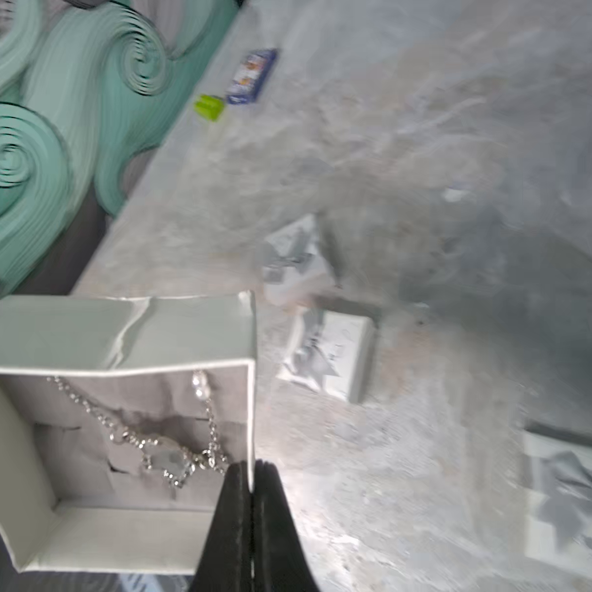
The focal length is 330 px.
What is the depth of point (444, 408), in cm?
27.8
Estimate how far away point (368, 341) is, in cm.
32.7
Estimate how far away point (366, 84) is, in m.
0.443
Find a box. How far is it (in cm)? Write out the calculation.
Position in the image: (330, 338)
Opposite edges: (288, 342), (366, 362)
Size in pixels = sqrt((366 - 288)^2 + (362 - 342)^2) = 81 px
Physical size ≈ 7.9 cm
Depth = focal length * physical size / size in pixels = 330 * 7.9 / 81 = 32.2 cm
